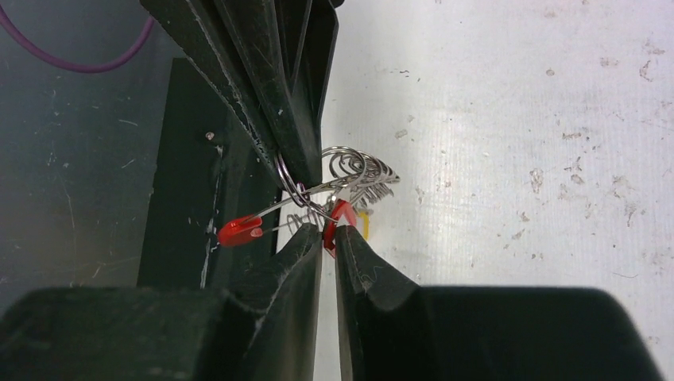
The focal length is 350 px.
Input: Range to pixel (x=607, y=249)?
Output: Depth: 27.9 centimetres.
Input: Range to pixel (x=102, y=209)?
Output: Depth: 35.6 centimetres.
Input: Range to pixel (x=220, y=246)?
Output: Depth: 33.0 centimetres.
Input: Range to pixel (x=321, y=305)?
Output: Depth: 30.6 centimetres.
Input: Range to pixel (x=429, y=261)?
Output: Depth: 29.8 centimetres.
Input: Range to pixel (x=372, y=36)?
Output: Depth: 34.4 centimetres.
